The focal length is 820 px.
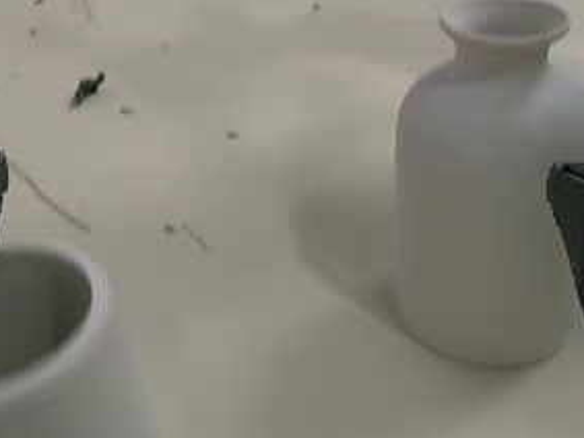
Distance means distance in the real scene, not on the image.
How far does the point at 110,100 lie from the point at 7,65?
0.130 metres

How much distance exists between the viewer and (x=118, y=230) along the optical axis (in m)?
0.426

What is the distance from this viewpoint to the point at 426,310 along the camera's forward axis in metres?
0.334

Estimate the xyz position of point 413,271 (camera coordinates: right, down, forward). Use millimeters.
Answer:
(48, 20, 333)

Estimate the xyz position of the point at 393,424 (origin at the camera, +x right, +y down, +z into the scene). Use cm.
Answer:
(3.7, 7.5, 31.3)

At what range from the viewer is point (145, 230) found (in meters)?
0.425

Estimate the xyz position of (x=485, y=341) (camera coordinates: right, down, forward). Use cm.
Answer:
(7.4, 4.6, 32.6)

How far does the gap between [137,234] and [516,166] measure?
0.208 metres

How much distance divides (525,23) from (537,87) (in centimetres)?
2.7

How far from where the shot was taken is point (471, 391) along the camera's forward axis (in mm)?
325

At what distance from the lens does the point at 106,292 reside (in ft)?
0.644

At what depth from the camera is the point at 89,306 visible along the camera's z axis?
0.658 ft

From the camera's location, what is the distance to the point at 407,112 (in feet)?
1.018

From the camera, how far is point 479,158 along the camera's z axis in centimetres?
29.0

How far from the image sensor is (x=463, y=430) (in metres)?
0.309

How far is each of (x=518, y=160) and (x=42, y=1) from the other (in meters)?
0.616

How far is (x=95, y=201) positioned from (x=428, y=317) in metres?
0.206
